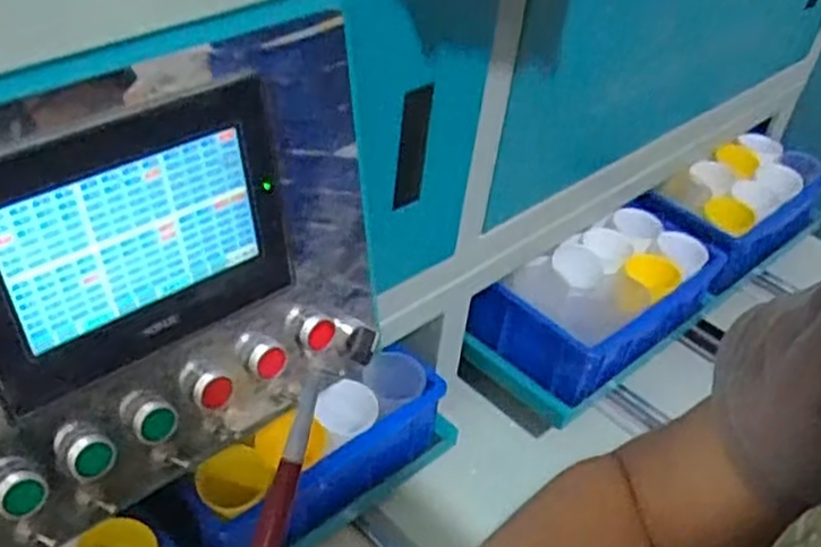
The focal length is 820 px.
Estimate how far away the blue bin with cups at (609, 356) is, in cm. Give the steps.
Edges: (469, 311), (723, 268)
Actual span ~ 31.1 cm
Span in pixels = sqrt((723 - 469)**2 + (311 - 268)**2) = 258 px
Depth = focal length * actual span / span in pixels = 820 * 31.1 / 258 = 98.8 cm
